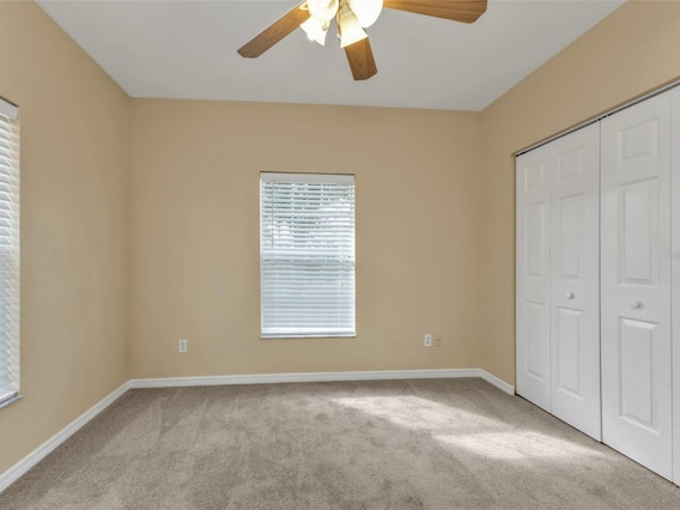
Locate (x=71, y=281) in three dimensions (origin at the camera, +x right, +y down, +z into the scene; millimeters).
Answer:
(-1940, 194, 2519)

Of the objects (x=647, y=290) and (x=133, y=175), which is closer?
(x=647, y=290)

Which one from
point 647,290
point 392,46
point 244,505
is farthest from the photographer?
point 392,46

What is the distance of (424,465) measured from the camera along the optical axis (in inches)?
87.2

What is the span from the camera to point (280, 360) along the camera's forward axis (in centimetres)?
362

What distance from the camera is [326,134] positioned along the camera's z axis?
145 inches

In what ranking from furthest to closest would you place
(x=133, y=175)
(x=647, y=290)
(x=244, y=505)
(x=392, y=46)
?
1. (x=133, y=175)
2. (x=392, y=46)
3. (x=647, y=290)
4. (x=244, y=505)

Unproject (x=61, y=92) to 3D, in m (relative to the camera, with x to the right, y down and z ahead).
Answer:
(-1.92, -1.12, 2.41)

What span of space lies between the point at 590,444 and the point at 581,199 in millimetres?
1689

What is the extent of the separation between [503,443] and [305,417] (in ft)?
4.66

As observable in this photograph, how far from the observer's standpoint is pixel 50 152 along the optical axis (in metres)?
2.30

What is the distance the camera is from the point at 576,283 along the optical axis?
2743 millimetres

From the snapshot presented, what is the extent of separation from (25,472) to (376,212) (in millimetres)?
3292

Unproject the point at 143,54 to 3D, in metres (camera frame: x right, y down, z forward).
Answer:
(-1.52, -1.54, 2.71)

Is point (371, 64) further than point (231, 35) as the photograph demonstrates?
No

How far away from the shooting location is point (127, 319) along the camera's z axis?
3.39 metres

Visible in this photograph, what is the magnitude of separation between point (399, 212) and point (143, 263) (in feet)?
8.57

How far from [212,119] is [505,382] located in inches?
150

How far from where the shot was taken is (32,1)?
2110 mm

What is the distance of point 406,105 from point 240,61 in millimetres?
1735

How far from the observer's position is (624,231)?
2366 millimetres

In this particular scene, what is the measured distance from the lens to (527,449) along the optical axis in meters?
2.43

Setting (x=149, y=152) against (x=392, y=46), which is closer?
(x=392, y=46)
